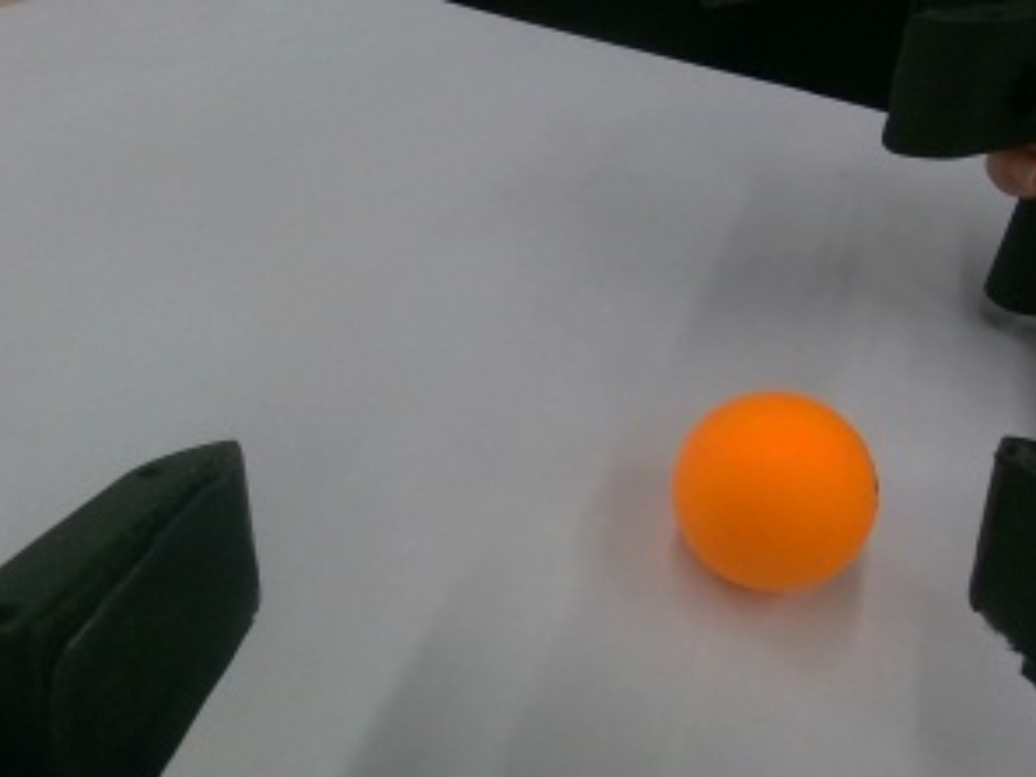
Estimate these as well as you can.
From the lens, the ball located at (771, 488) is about 13.9 centimetres away.
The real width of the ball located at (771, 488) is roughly 3.8 centimetres.
